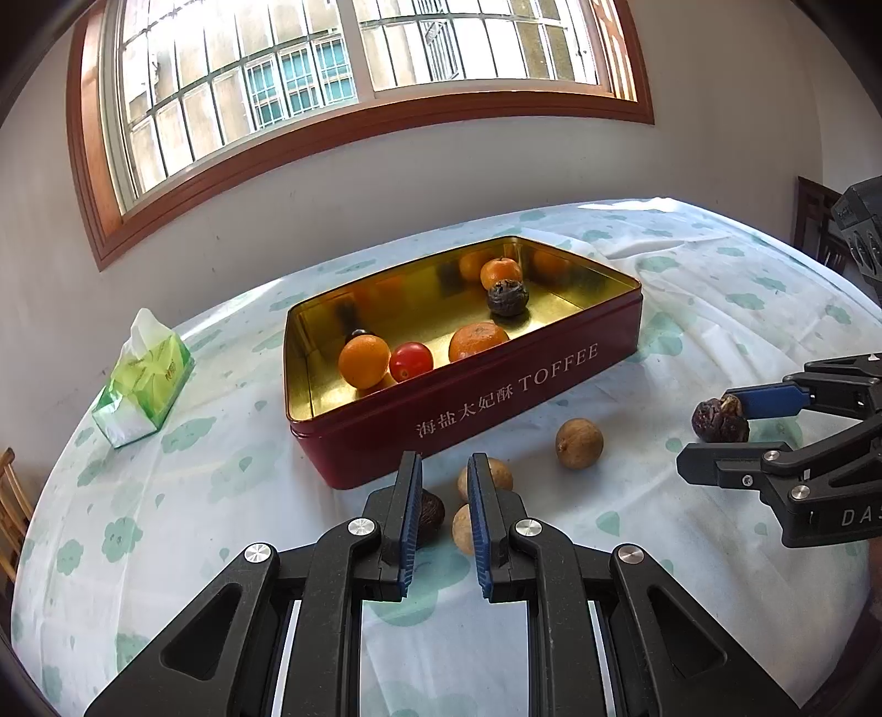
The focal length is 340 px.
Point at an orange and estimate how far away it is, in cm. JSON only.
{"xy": [362, 362], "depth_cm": 22.5}
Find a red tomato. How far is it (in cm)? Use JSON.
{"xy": [412, 359], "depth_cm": 22.0}
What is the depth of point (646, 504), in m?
0.13
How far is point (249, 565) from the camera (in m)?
0.06
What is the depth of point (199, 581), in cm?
12.6
